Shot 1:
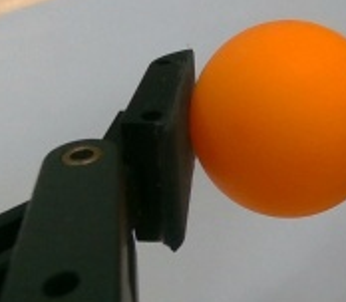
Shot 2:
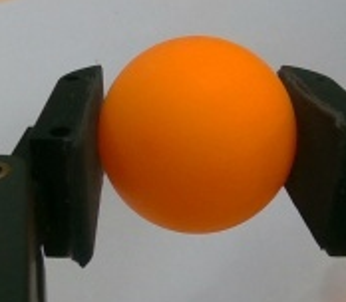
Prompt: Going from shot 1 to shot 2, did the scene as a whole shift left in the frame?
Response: Yes

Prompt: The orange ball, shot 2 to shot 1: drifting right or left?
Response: Right

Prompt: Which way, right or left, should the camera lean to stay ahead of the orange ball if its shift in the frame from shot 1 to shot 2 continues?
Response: Left

